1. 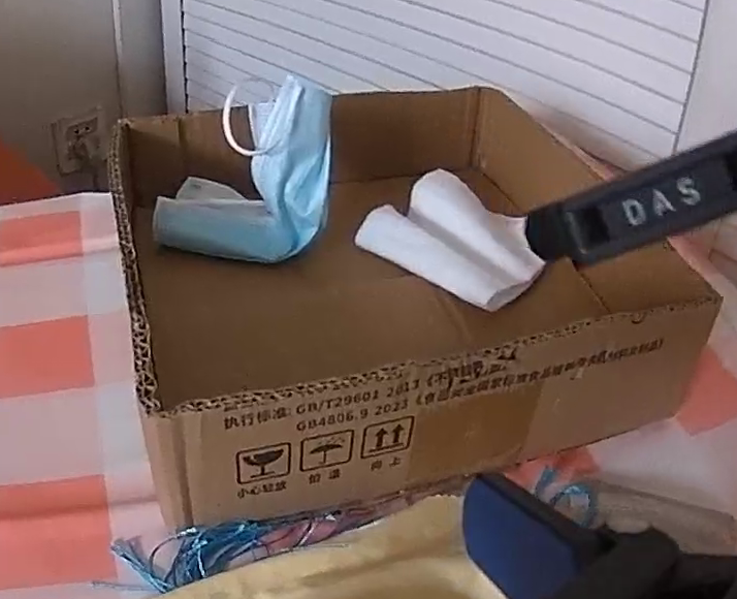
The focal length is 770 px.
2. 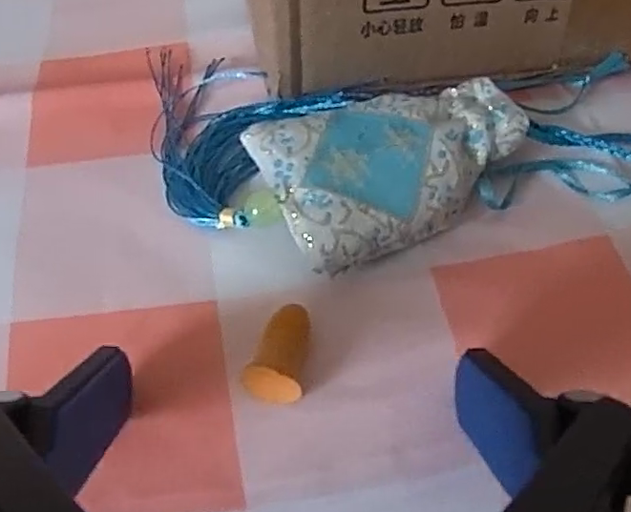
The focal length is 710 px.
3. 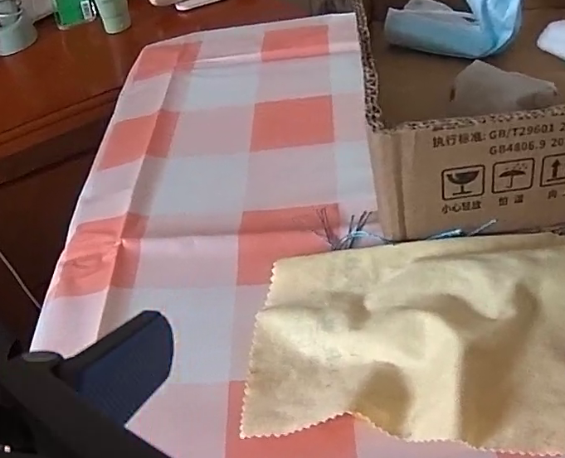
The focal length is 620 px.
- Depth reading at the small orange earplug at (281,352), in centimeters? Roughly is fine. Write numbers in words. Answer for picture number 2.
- Sixteen centimetres.
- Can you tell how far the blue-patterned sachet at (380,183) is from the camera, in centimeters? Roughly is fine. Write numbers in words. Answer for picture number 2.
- Eighteen centimetres.
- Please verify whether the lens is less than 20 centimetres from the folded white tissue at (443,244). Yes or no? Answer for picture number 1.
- No.
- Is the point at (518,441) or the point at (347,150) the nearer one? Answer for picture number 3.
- The point at (518,441).
